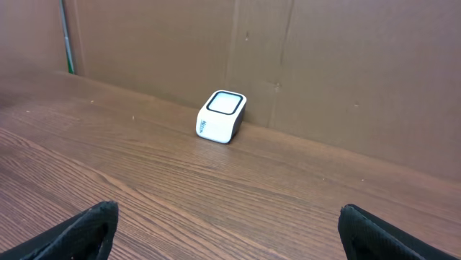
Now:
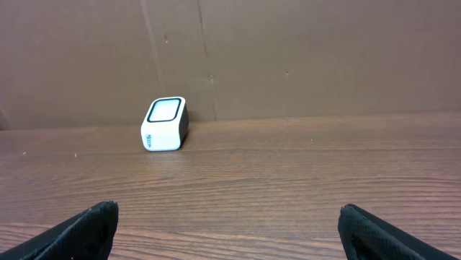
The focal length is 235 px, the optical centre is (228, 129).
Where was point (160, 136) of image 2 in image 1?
[214, 126]
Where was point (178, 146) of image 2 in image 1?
[227, 141]
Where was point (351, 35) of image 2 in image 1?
[444, 87]
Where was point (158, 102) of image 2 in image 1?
[220, 93]
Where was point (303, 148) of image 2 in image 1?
[352, 186]
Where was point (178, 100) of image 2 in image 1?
[240, 97]
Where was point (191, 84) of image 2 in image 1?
[256, 86]
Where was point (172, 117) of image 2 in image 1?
[230, 112]
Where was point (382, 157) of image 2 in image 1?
[442, 228]
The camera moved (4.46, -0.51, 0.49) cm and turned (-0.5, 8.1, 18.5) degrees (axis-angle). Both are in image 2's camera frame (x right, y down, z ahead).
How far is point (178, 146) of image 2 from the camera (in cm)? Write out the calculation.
Match in image 1: (227, 141)
Lens distortion: small
Without the rotation = (227, 141) rotated by (0.5, -8.1, -18.5) degrees = (198, 144)
Shift in x = 198 - 178 = 20 px
Pixels from centre = 198 - 228 = -30 px
Depth = (focal length * move right - pixels from centre * move ahead) / shift = (235 * 4.46 - (-30) * 0.49) / 20 = (1048.1 - (-14.7)) / 20 = 1062.8 / 20 = 53.1 cm
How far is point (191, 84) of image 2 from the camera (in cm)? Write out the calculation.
Match in image 1: (256, 86)
Lens distortion: small
Without the rotation = (256, 86) rotated by (0.5, -8.1, -18.5) degrees = (208, 83)
Shift in x = 208 - 191 = 17 px
Pixels from centre = 208 - 228 = -20 px
Depth = (focal length * move right - pixels from centre * move ahead) / shift = (235 * 4.46 - (-20) * 0.49) / 17 = (1048.1 - (-9.8)) / 17 = 1057.9 / 17 = 62.2 cm
